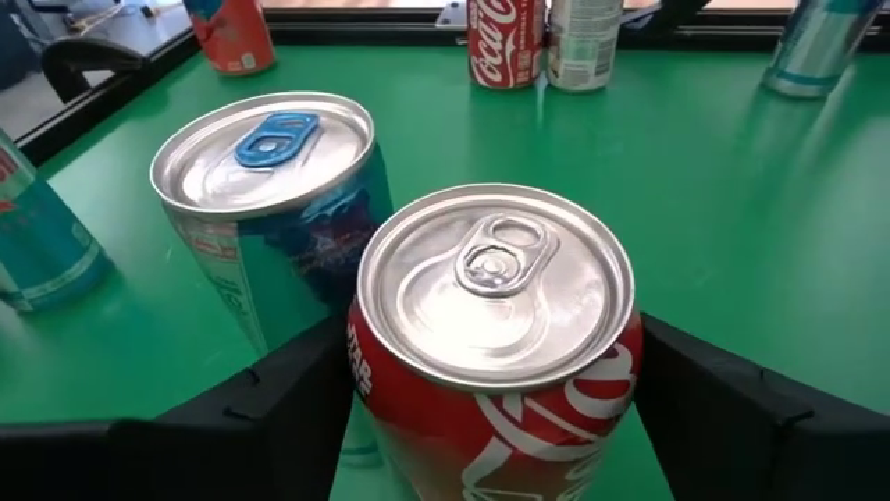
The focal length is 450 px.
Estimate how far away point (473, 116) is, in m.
0.370
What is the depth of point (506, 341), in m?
0.079
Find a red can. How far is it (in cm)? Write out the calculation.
Position in the image: (505, 32)
Opposite edges: (467, 44), (541, 44)
Apparent size = 541 - 467 = 74 px
Physical size: about 6.3 cm
Depth = focal length * physical size / apparent size = 450 * 6.3 / 74 = 38.3 cm
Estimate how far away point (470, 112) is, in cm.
37.5
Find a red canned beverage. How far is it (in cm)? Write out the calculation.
Position in the image: (495, 327)
Opposite edges: (351, 342), (641, 342)
Apparent size = 641 - 351 = 290 px
Physical size: about 5.7 cm
Depth = focal length * physical size / apparent size = 450 * 5.7 / 290 = 8.8 cm
